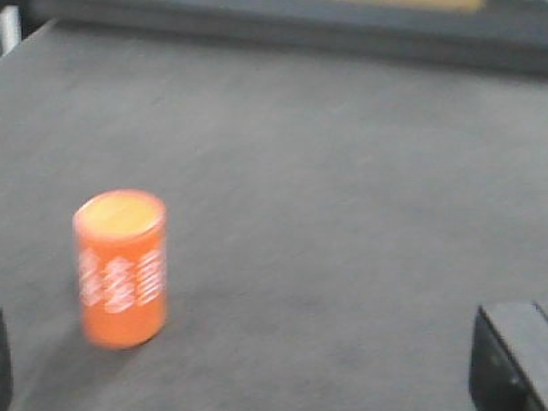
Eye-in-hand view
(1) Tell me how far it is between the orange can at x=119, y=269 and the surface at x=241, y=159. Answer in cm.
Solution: 25.6
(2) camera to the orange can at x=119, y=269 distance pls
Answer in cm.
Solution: 35.7
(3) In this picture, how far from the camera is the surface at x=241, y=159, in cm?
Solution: 59.6
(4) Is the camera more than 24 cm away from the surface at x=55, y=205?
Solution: Yep.
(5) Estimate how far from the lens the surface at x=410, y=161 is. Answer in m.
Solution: 0.623
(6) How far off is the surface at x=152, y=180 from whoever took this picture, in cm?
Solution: 55.5
